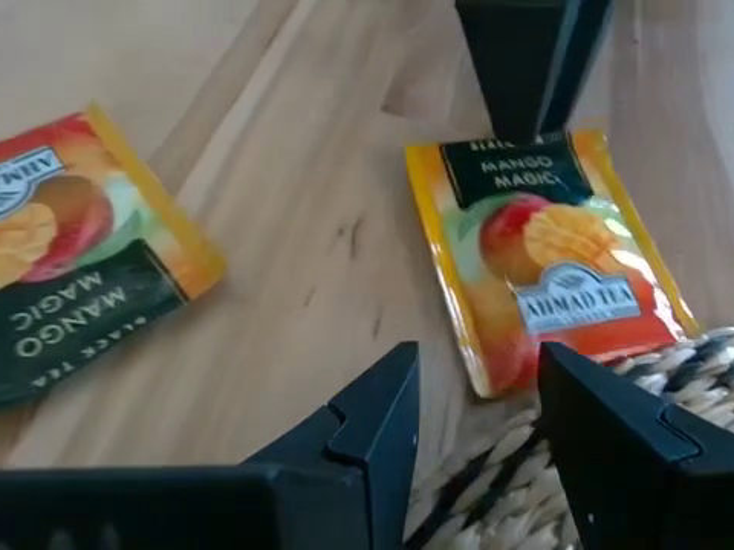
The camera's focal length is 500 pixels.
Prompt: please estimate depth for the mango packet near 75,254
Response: 4.6 inches

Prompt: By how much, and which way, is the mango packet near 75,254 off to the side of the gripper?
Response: left: 3.9 inches

